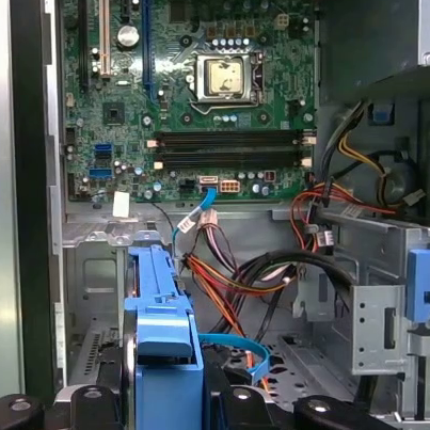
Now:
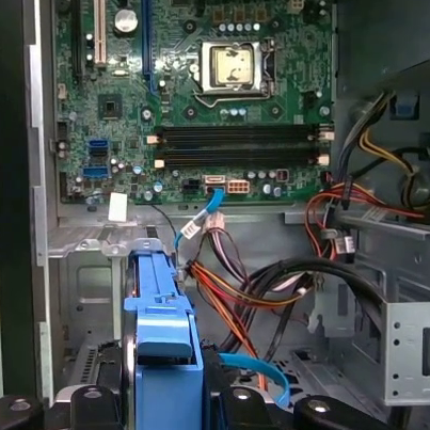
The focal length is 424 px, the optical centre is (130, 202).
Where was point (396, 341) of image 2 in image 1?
[361, 319]
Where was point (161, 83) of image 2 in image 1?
[160, 93]
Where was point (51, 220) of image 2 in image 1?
[62, 215]
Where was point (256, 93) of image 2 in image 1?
[246, 101]
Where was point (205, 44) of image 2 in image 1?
[199, 57]
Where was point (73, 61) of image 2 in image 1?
[80, 72]
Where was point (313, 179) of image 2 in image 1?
[298, 179]
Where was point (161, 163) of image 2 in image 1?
[160, 165]
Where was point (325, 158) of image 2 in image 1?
[308, 160]
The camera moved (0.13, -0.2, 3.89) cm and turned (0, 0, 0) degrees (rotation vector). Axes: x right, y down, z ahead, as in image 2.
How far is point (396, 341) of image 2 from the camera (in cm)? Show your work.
Same point in image 1: (361, 319)
Lens distortion: small
Without the rotation = (361, 319) rotated by (0, 0, 0) degrees = (361, 319)
Shift in x = 361 − 396 = -35 px
Pixels from centre = 361 − 130 = 231 px
Depth = (focal length × move right − pixels from centre × move ahead) / shift = (424 × 0.13 − 231 × 3.89) / (-35) = (55.12 − 898.59) / (-35) = -843.47 / (-35) = 24.1 cm
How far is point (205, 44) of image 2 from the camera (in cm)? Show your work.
Same point in image 1: (199, 57)
Lens distortion: small
Without the rotation = (199, 57) rotated by (0, 0, 0) degrees = (199, 57)
Shift in y = 57 − 44 = 13 px
Pixels from centre = 57 − 202 = -145 px
Depth = (focal length × move down − pixels from centre × move ahead) / shift = (424 × (-0.2) − (-145) × 3.89) / 13 = (-84.8 − (-564.05)) / 13 = 479.25 / 13 = 36.9 cm
